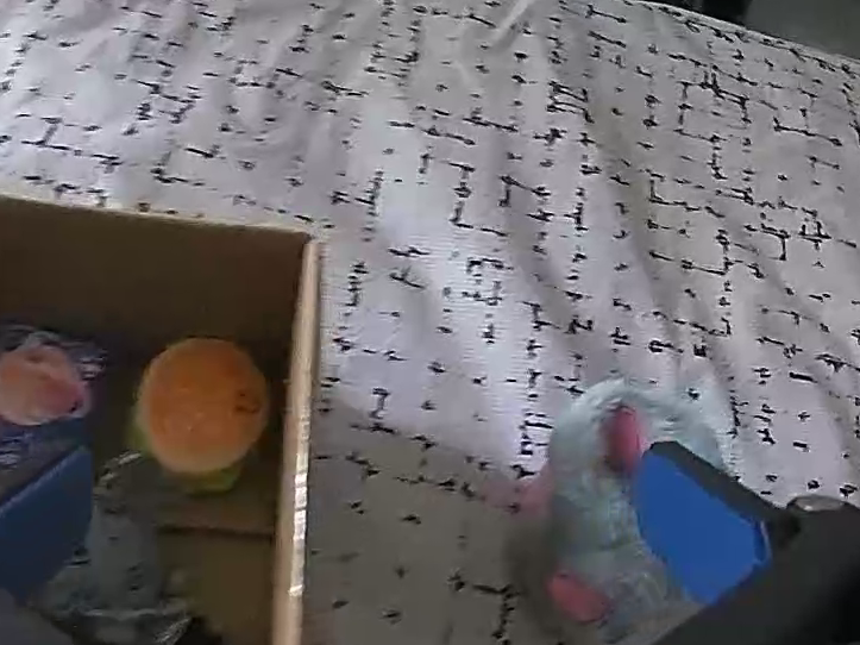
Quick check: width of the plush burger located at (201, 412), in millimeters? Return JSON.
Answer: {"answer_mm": 49}
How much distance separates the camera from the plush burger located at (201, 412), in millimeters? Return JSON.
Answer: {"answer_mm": 309}
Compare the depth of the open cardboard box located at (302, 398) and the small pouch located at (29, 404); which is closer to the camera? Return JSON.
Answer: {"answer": "open cardboard box"}
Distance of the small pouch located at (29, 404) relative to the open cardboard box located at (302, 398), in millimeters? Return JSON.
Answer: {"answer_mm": 117}
